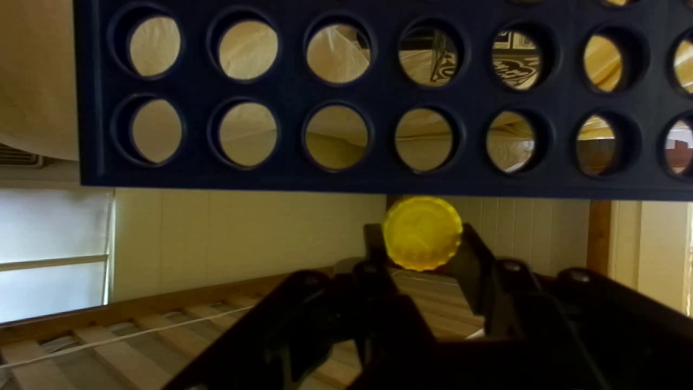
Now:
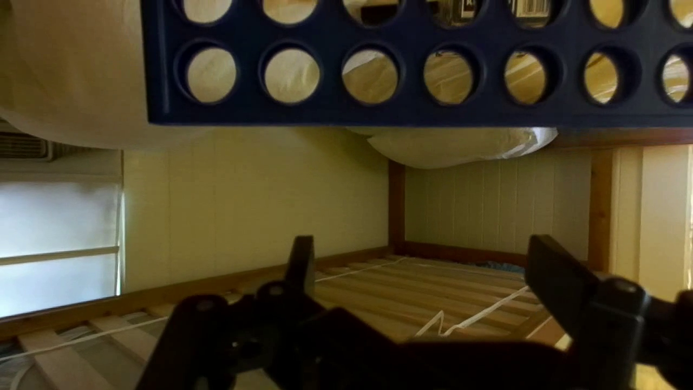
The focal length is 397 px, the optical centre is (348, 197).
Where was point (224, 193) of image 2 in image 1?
[218, 202]
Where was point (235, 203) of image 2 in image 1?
[229, 213]
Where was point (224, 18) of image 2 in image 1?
[169, 71]
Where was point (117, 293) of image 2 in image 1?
[104, 303]
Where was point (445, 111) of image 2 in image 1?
[417, 179]
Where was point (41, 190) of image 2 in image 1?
[29, 197]
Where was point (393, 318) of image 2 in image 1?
hidden
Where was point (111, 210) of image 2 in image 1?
[101, 218]
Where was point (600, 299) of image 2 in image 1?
on the gripper
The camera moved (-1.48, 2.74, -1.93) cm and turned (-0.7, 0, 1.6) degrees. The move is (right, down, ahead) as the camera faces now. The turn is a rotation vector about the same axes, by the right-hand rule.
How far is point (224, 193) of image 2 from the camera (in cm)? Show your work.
In image 1: (218, 202)
Lens distortion: small
Without the rotation = (218, 202) rotated by (0.7, 0, -1.6) degrees = (218, 201)
Shift in y = 201 - 193 = 8 px, too small to triangulate
Estimated depth ≈ 142.1 cm
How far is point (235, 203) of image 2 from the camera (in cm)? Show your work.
In image 1: (229, 213)
Lens distortion: small
Without the rotation = (229, 213) rotated by (0.7, 0, -1.6) degrees = (229, 211)
Shift in y = 211 - 203 = 8 px, too small to triangulate
Estimated depth ≈ 145.4 cm
